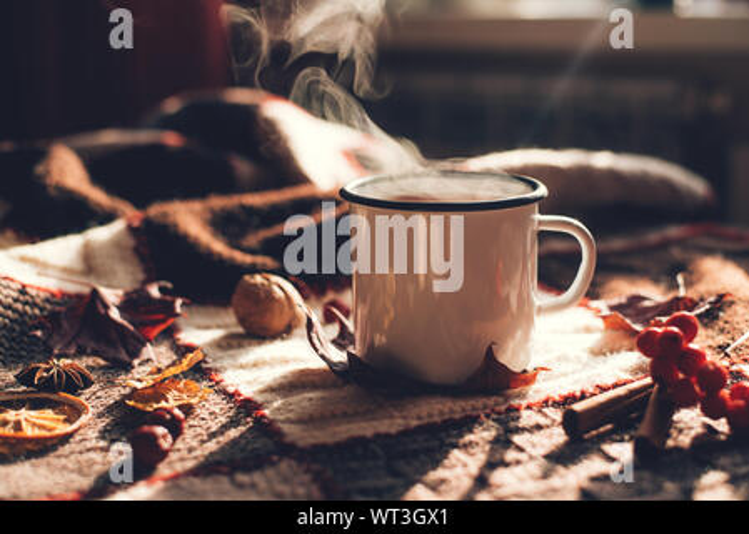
(1) How far from point x=352, y=423 is the star anise at x=55, y=376 (mm)?
Solution: 129
(2) From the camera's point of view, is the white enamel mug at x=461, y=287 more than 200 mm away?
Solution: yes
(3) Camera-to-star anise at x=55, y=376 range (mm)?
Solution: 489
(4) Checking: how far is the cinnamon stick at x=606, y=408 from my camera right now (mm)?
Solution: 447
(5) From where this photo was taken, how far away is point x=256, y=441 (mm)?
Solution: 444
(6) So how far is the white enamel mug at x=461, y=287 from the cinnamon stick at x=606, y=408 (mm)?
Solution: 72
(7) i need the depth for point x=352, y=423
In mm, please.
Solution: 454
